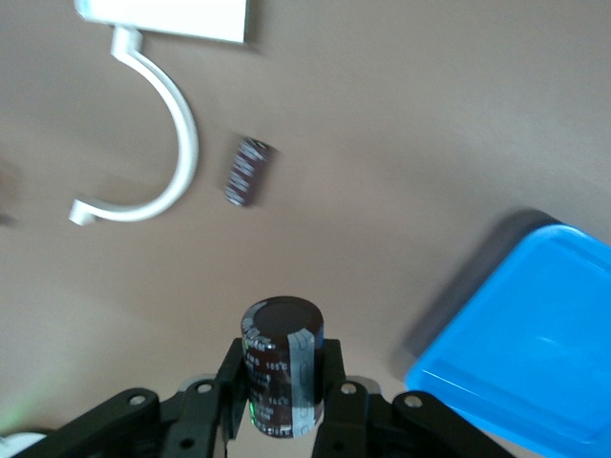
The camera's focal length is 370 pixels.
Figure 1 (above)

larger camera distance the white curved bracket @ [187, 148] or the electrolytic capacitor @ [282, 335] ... white curved bracket
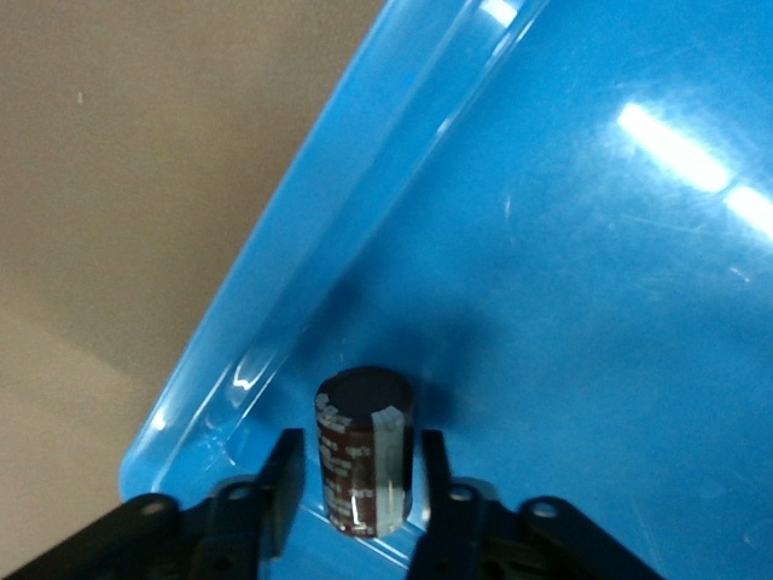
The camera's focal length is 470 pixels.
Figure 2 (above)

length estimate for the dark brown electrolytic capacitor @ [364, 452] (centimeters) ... 4.9
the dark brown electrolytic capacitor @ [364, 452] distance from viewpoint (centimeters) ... 12.4
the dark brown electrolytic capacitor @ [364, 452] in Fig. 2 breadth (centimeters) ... 2.6
